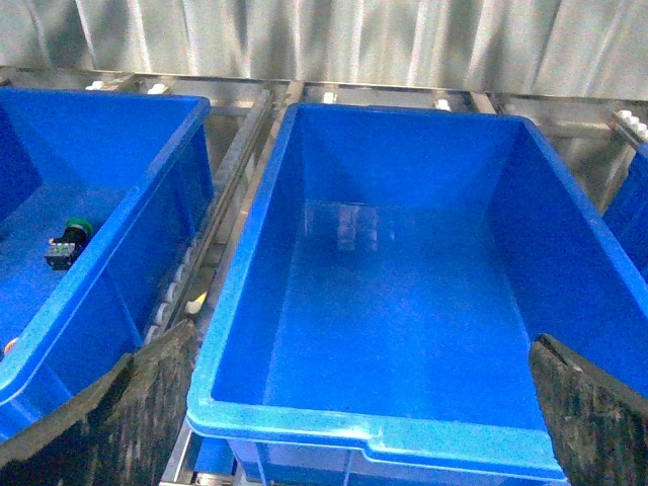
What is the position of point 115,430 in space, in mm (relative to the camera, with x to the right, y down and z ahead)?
(-37, 33, 72)

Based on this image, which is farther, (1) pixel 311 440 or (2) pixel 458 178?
(2) pixel 458 178

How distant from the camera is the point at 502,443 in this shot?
226 mm

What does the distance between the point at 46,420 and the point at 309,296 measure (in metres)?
0.494

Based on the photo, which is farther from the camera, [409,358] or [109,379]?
[409,358]

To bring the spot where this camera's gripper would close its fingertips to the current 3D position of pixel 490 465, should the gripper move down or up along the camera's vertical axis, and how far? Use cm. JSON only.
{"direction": "down", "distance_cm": 9.8}

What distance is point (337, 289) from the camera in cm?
56.7

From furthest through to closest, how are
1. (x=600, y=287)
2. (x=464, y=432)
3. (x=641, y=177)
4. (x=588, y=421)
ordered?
(x=641, y=177)
(x=600, y=287)
(x=464, y=432)
(x=588, y=421)

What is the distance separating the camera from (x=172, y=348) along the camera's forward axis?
90 millimetres

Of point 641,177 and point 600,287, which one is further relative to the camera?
point 641,177

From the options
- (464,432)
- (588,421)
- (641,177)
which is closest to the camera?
(588,421)

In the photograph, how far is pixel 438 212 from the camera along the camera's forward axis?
705mm

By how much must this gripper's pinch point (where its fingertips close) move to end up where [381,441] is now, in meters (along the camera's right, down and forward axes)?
(0.024, 0.088, 0.127)

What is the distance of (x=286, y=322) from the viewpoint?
0.523 meters

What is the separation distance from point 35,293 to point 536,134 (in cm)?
71.9

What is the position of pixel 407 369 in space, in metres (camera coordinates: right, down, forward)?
(0.098, 0.140, 0.472)

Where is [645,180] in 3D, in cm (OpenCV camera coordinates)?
(40.8, -8.7, 50.7)

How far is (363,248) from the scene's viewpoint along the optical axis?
0.633m

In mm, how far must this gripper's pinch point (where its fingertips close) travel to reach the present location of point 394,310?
449

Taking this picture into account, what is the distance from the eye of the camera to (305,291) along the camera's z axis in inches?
22.28

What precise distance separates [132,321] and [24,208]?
410 millimetres

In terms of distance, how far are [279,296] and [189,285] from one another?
0.132 metres

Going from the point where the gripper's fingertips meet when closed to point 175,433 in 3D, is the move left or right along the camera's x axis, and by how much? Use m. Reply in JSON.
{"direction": "left", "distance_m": 0.040}

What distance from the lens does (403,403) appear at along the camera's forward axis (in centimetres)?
43.9

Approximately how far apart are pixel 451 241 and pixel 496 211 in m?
0.093

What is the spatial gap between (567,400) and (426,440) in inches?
6.39

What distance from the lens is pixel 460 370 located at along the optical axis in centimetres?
47.1
